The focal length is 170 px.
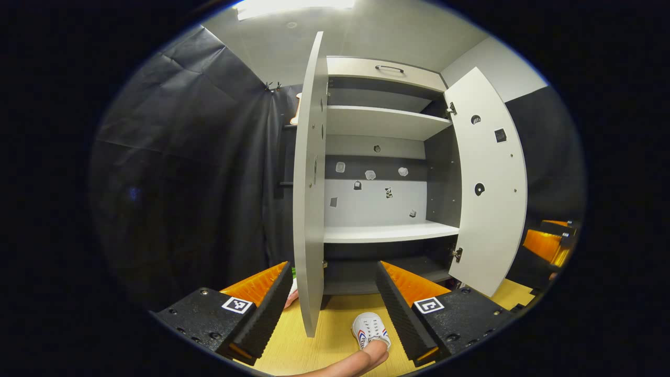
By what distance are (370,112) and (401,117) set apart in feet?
0.384

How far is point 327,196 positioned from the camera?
71.6 cm

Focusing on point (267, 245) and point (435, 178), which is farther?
point (267, 245)

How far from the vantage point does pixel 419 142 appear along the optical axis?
28.17 inches

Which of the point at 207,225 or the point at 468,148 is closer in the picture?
the point at 468,148

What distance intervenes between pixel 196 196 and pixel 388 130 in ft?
2.726

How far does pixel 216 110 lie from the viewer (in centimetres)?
50.1

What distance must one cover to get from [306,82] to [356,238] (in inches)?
16.29

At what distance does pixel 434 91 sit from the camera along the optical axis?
1.556 ft

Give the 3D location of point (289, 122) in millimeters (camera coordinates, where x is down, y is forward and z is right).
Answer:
(-493, 947, -284)

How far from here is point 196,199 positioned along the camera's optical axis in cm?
47.1

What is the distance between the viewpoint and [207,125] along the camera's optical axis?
1.568 feet

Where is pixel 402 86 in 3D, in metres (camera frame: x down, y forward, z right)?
(-0.471, 0.500, 0.268)

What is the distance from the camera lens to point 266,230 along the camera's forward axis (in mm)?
922

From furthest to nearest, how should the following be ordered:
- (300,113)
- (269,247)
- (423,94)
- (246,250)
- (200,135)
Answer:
(269,247) → (246,250) → (423,94) → (200,135) → (300,113)

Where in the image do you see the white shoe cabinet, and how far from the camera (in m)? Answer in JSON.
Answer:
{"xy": [384, 233], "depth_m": 0.486}

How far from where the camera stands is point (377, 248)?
682mm

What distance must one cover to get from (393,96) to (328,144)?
1.283ft
